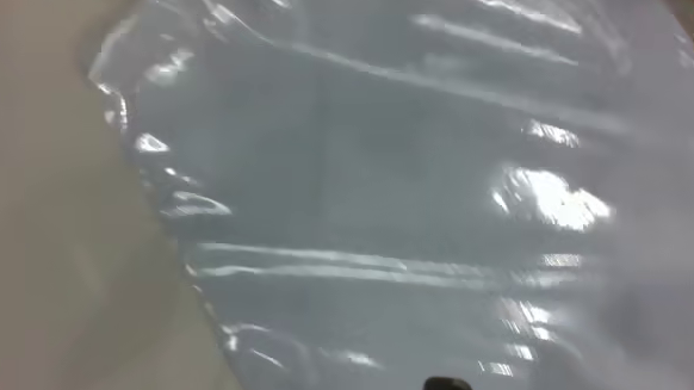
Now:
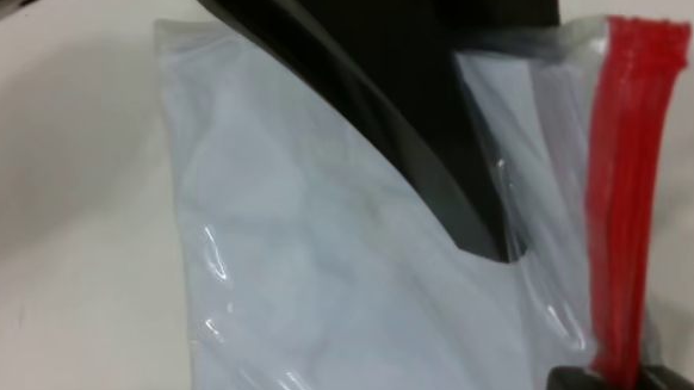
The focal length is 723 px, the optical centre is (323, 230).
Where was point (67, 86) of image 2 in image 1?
out of view
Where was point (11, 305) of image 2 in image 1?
out of view
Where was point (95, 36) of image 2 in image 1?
out of view
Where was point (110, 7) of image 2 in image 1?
out of view
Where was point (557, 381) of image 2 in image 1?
on the gripper
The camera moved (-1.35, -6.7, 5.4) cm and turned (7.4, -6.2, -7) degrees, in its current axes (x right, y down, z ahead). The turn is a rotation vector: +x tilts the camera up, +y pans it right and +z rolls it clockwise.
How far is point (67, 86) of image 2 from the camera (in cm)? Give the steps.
Same point in image 1: out of view, so can't triangulate
Depth ≈ 40.7 cm
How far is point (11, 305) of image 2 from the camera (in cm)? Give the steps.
Same point in image 1: out of view, so can't triangulate
Depth ≈ 37.3 cm
